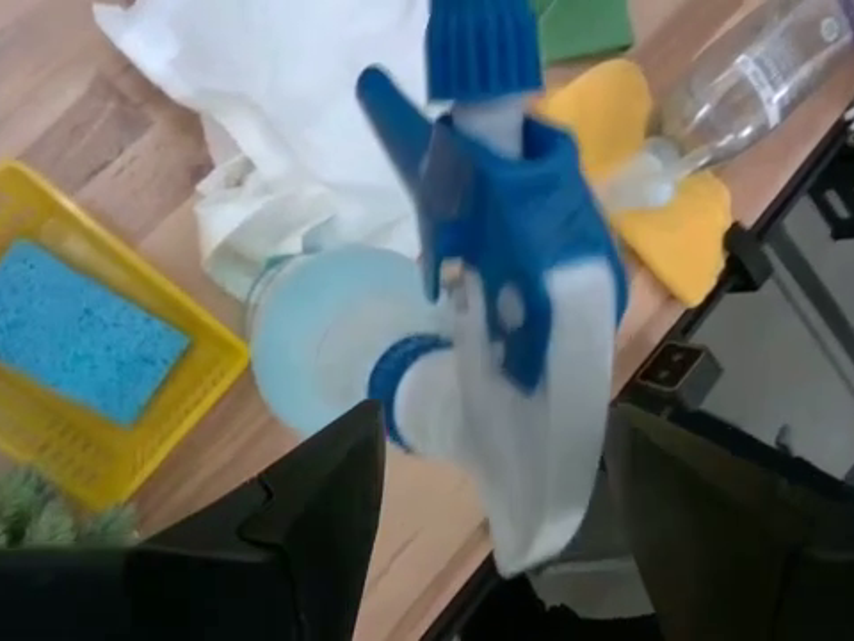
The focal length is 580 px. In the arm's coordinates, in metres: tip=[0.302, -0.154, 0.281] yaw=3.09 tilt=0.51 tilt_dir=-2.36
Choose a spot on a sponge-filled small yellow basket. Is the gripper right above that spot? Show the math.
Sponge-filled small yellow basket: at (93, 454)
Where the gripper would land: (312, 363)
Offset right in the image ≈ -0.122 m
Offset up in the image ≈ -0.046 m
Image right, in the arm's axes = (cos(yaw), sin(yaw)) = (cos(3.09), sin(3.09)) = (-0.999, 0.052)
Image up, in the arm's axes = (-sin(yaw), cos(yaw)) = (-0.052, -0.999)
Move = offset right × image right + offset up × image up = -0.122 × (-0.999, 0.052) + (-0.046) × (-0.052, -0.999) = (0.124, 0.040) m
Goal = tip + move = (0.302, -0.154) + (0.124, 0.040) = (0.426, -0.114) m
Length of the move = √(0.124² + 0.040²) = 0.130 m
Lined up (within 0.02 m)? 0.130 ≥ 0.02, so no
